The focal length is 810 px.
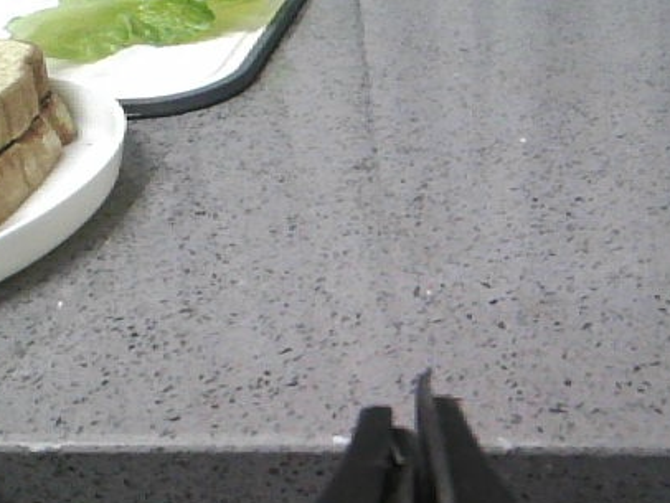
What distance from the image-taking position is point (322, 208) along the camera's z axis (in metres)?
0.293

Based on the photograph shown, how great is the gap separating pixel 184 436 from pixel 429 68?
0.251 meters

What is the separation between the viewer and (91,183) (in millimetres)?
287

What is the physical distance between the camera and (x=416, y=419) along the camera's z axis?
0.347 feet

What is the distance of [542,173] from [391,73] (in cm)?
12.9

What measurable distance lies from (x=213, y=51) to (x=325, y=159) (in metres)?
0.140

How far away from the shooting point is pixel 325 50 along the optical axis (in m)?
0.439

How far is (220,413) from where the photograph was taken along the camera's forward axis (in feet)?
0.693

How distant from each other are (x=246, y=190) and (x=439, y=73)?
133 millimetres

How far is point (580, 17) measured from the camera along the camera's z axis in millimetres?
439

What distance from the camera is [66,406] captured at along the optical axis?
0.221 metres

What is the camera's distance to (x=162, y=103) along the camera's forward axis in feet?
1.240

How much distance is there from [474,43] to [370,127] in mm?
109

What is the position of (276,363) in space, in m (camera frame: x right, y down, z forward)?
(-0.016, 0.031, 0.225)

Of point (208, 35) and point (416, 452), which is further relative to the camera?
point (208, 35)

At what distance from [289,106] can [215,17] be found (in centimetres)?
10.2

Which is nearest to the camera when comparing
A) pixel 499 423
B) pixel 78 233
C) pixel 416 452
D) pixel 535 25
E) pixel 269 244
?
pixel 416 452

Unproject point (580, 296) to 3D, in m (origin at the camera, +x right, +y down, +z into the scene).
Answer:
(0.071, 0.013, 0.233)

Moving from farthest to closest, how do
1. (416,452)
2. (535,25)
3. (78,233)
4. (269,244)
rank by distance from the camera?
(535,25) → (78,233) → (269,244) → (416,452)

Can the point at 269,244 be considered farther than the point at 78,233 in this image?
No

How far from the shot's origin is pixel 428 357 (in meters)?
0.219

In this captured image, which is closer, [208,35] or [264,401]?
[264,401]

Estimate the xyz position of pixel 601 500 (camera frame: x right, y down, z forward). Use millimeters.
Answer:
(63, 59, 190)
